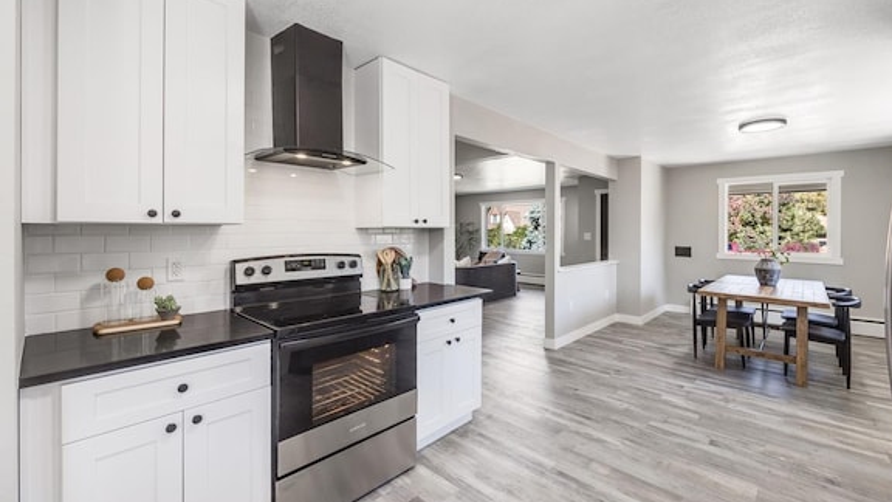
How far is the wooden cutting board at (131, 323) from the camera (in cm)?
177.5
